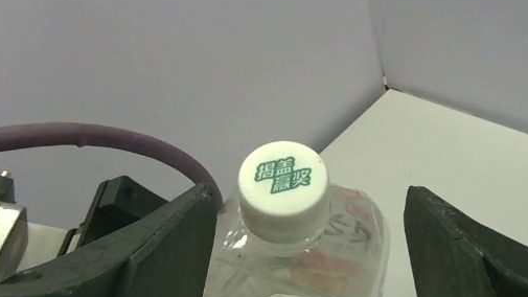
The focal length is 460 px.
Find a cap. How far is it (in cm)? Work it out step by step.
Position in the image: (282, 176)
Opposite edges: (283, 141), (283, 243)
Span in pixels = 243 - 141 = 102 px
Physical span ≈ 3.3 cm
Depth = focal length * physical span / span in pixels = 460 * 3.3 / 102 = 14.9 cm
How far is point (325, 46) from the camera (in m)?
0.846
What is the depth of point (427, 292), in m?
0.118
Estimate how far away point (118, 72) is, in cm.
59.7
